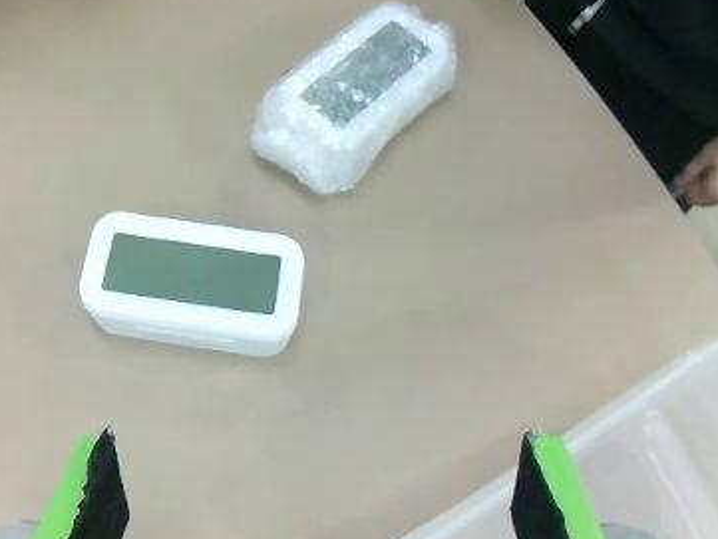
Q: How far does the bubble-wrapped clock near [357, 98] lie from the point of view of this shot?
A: 50.0 cm
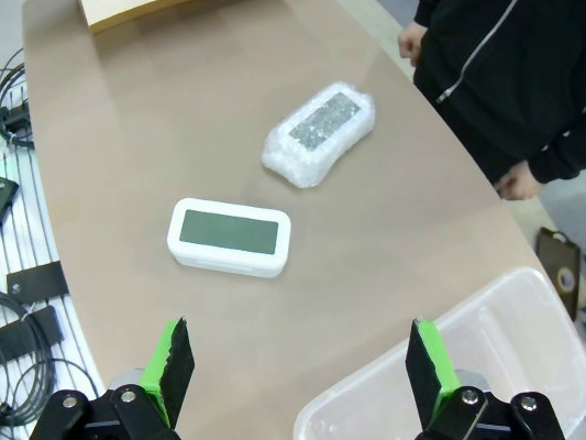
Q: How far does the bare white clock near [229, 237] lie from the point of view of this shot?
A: 43.9 cm
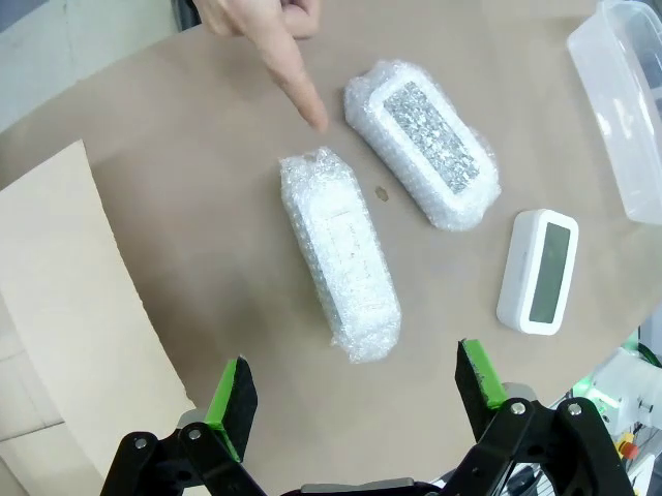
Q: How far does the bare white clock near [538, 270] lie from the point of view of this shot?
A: 35.8 cm
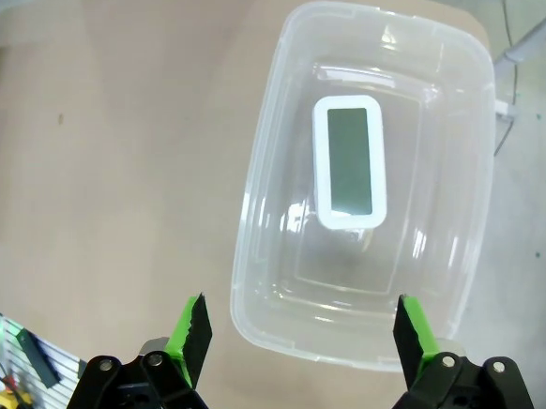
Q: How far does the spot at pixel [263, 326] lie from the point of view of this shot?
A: 30.8 cm
